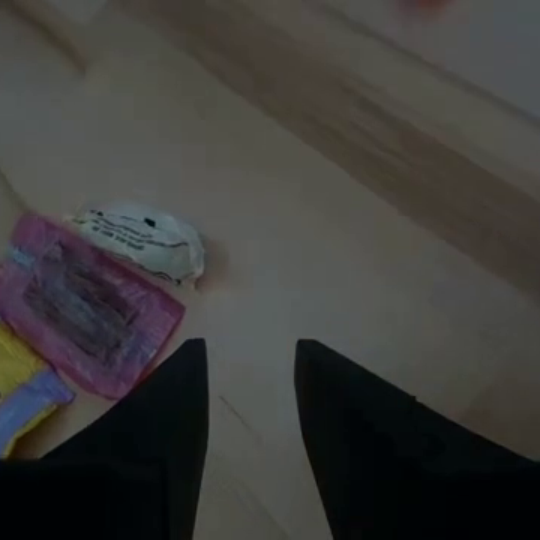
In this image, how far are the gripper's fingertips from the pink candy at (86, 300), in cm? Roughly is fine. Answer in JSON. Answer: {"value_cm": 13}
